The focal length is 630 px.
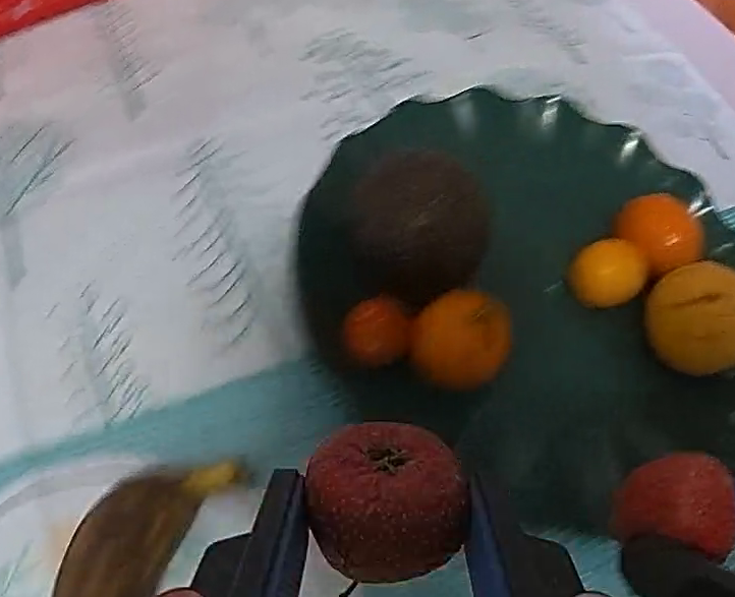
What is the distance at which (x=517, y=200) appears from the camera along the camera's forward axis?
1.042 ft

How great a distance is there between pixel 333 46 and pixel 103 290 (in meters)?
0.220

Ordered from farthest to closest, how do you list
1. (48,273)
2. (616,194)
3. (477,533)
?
(616,194)
(48,273)
(477,533)

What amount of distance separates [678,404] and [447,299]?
123 millimetres

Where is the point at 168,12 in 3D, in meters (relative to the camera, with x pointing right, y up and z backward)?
(-0.142, 0.206, -0.400)

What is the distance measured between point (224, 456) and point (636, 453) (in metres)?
0.174

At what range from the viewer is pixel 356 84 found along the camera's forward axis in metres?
0.369

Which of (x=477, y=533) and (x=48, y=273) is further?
(x=48, y=273)

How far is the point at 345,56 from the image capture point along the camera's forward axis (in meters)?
0.383

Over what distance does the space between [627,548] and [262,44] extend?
36.5 cm

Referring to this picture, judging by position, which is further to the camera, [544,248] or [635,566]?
[544,248]

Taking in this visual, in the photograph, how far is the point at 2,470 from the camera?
228mm

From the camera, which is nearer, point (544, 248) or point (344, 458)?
point (344, 458)

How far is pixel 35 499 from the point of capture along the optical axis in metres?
0.223

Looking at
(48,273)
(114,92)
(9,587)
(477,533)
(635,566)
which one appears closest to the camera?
(477,533)

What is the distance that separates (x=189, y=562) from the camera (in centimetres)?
21.9

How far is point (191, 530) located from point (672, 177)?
1.006 feet

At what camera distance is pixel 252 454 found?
9.66 inches

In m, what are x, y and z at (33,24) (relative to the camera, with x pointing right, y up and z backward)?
(-0.247, 0.205, -0.384)

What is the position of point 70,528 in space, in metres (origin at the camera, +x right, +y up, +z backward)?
(-0.120, -0.091, -0.219)

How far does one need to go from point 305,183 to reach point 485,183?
0.094m

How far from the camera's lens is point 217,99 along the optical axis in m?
0.353

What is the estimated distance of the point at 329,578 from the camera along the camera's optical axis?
22.2 centimetres
